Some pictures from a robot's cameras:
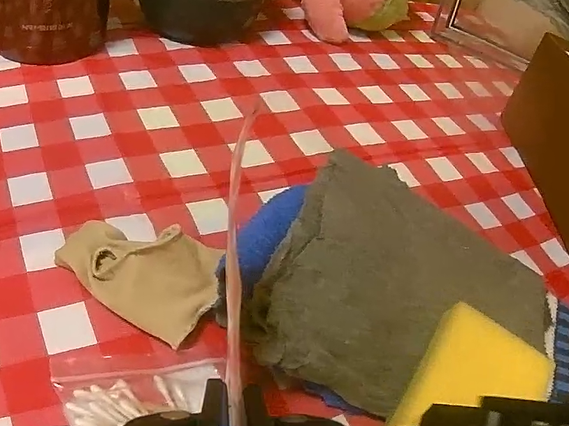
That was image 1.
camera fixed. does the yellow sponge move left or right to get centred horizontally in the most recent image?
Left
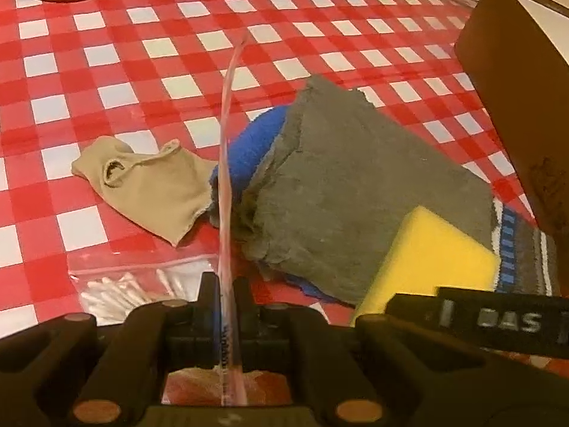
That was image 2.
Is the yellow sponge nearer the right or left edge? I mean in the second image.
Right
